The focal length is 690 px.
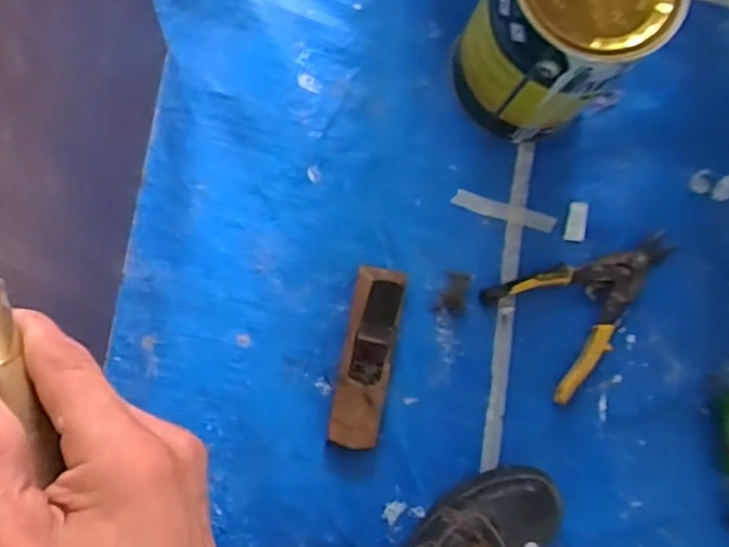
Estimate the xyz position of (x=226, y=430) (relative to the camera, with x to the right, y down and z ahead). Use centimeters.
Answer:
(-14.0, 15.9, 69.3)

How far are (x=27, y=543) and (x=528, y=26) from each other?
1.864 ft

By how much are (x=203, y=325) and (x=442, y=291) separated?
25.5 centimetres

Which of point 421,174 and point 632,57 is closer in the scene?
point 632,57

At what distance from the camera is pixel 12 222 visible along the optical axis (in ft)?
1.381

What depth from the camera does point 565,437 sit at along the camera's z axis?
2.450 feet

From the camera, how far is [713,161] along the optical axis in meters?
0.815

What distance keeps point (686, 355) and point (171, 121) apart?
0.614 metres

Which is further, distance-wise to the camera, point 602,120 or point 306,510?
point 602,120

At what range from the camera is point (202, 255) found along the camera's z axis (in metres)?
0.716

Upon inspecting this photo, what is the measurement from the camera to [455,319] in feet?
2.471

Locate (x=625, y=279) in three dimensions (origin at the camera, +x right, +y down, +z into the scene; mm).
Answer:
(289, 7, 773)

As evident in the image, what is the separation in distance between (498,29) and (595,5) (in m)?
0.086

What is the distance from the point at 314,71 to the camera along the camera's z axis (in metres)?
0.771

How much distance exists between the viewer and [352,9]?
0.804 meters

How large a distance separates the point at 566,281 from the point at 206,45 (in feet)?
1.533

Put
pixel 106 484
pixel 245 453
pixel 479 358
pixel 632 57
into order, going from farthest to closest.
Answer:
pixel 479 358 > pixel 245 453 > pixel 632 57 > pixel 106 484

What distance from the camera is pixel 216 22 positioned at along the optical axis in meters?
0.763

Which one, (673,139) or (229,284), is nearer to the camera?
(229,284)

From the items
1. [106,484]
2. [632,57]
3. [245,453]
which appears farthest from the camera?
[245,453]

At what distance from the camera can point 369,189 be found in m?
0.774

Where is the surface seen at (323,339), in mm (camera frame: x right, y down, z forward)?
(-44, 71, 737)

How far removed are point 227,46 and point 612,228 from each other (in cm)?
46.7
